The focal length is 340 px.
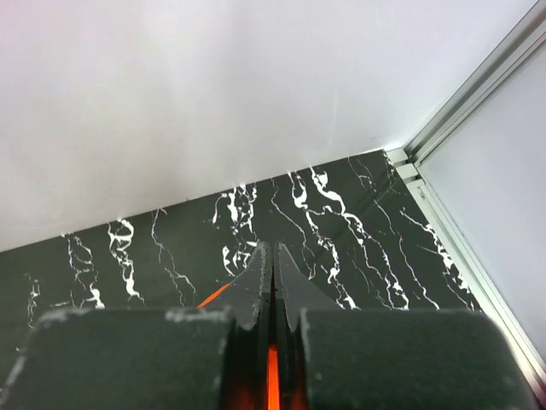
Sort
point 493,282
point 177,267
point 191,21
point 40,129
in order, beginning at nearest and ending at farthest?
point 191,21
point 40,129
point 177,267
point 493,282

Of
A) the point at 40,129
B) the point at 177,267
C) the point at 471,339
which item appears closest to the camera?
the point at 471,339

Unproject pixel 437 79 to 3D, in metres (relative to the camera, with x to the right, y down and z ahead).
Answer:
(0.187, -0.149, 0.384)

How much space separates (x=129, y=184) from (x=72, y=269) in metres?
0.111

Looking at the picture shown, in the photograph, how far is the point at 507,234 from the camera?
44.5 cm

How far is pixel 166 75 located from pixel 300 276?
0.189m

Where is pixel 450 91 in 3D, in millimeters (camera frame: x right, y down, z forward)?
(222, -149, 424)

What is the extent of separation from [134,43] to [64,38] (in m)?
0.036

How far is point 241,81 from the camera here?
0.265m

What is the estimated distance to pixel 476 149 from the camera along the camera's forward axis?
448mm

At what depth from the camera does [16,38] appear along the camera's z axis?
0.172 metres

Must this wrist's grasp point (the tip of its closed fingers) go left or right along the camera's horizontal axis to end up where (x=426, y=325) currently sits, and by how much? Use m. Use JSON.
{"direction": "right", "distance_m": 0.017}

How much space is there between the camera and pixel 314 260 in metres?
0.398

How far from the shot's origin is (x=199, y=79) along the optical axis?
24.5 cm

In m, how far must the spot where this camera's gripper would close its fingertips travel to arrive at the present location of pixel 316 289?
0.058

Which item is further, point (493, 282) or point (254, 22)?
point (493, 282)

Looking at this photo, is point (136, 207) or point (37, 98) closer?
point (37, 98)

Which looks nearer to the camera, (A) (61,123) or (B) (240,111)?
(A) (61,123)

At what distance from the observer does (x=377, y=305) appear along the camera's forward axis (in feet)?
1.277

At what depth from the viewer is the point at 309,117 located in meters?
0.349

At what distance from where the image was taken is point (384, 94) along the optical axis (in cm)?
36.9

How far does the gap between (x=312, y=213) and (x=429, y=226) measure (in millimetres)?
165

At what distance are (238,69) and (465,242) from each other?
1.403ft

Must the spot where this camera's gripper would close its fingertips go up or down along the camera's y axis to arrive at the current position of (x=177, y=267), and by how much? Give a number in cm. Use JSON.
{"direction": "down", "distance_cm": 4.5}

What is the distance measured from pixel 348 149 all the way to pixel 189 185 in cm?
22.1

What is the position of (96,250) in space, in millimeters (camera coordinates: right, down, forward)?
(-192, 45, 355)

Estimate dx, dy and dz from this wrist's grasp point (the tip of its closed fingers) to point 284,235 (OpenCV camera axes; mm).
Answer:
(12, 13, 257)
